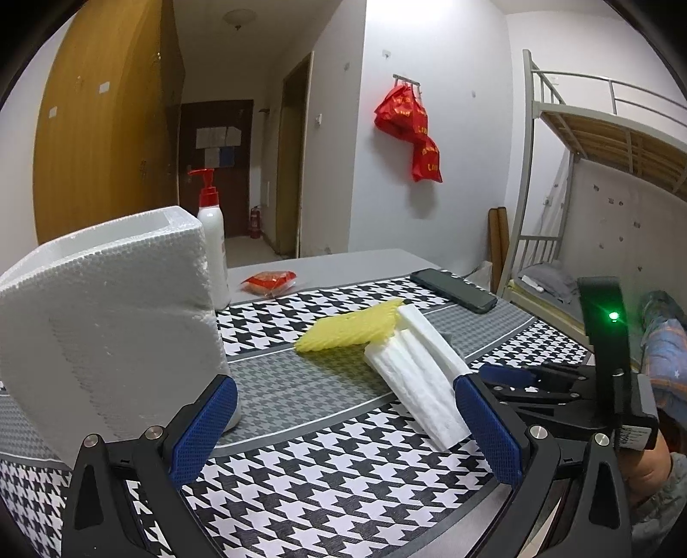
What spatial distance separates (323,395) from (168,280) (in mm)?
171

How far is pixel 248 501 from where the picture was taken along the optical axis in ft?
0.437

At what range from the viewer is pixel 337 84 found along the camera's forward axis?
125.2 centimetres

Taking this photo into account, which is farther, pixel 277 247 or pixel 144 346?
pixel 277 247

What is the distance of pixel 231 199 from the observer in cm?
333.3

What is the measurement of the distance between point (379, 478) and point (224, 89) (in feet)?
13.724

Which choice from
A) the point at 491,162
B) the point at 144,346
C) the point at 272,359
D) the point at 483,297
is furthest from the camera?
the point at 491,162

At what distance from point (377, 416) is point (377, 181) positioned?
54.98 inches

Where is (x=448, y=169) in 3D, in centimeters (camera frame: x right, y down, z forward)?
(70.2, -88.5, 156.2)

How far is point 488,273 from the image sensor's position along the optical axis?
2029 mm

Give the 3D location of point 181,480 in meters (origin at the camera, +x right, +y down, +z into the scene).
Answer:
(-0.050, 0.055, 0.055)

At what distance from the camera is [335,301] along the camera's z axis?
1.327ft

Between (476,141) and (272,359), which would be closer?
(272,359)

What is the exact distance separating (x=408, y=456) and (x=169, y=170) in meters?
3.353

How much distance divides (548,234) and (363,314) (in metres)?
2.281

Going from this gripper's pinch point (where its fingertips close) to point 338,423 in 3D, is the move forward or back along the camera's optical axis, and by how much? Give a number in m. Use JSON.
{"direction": "forward", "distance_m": 0.077}

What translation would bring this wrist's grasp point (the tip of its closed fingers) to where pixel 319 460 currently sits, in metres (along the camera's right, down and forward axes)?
(-0.020, 0.087, 0.042)

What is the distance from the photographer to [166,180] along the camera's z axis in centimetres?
217.9

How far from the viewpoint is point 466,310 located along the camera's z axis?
0.402 metres

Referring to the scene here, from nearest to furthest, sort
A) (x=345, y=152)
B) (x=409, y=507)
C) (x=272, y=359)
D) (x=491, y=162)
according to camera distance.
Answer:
(x=409, y=507) < (x=272, y=359) < (x=345, y=152) < (x=491, y=162)

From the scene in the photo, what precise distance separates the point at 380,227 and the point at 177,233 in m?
1.488

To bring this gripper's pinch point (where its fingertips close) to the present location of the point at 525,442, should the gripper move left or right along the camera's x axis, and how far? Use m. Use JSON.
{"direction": "right", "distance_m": 0.055}

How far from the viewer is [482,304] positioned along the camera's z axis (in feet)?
1.313

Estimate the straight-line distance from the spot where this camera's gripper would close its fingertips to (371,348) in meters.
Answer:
0.111

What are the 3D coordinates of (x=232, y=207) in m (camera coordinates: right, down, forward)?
(-1.618, -1.315, 3.386)

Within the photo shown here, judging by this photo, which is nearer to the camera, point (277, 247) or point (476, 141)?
point (476, 141)

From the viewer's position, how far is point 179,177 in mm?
2811
